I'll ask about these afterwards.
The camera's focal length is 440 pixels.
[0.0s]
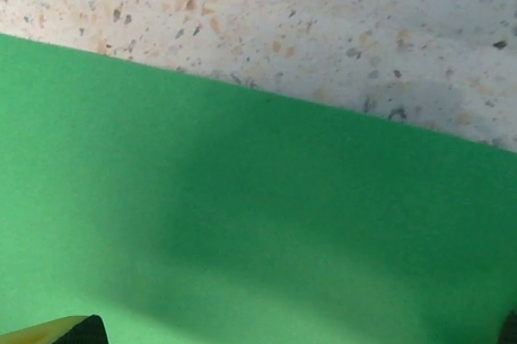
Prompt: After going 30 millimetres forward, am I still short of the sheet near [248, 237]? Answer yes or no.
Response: no

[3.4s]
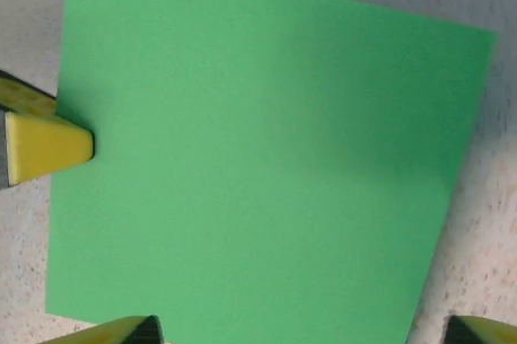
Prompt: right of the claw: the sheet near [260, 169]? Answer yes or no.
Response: no

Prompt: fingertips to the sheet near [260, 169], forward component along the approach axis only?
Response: about 122 millimetres

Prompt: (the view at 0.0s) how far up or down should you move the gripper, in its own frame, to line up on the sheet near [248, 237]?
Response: up: 13 millimetres

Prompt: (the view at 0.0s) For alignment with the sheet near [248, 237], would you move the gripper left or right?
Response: left

